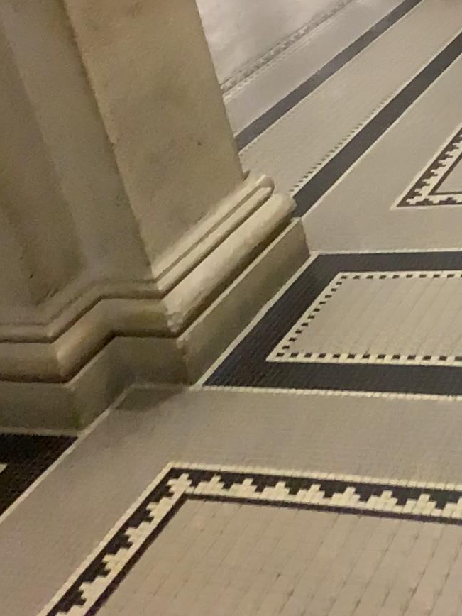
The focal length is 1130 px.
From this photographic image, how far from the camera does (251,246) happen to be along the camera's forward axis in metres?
3.19

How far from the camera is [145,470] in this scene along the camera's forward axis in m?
2.55

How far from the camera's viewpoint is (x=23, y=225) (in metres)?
2.78

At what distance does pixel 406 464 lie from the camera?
2.31 meters

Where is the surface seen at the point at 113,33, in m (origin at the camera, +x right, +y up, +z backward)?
(-0.28, 0.66, -2.74)

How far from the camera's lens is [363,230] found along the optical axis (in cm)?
340

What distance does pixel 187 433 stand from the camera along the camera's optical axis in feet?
8.68

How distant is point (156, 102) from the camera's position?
2.93 m

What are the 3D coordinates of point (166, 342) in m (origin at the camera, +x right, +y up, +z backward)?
(-0.16, -0.09, -2.93)

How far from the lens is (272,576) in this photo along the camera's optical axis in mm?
2104

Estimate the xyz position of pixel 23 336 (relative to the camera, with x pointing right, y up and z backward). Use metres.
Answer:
(-0.50, -0.07, -2.80)

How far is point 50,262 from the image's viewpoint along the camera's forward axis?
2.86 meters
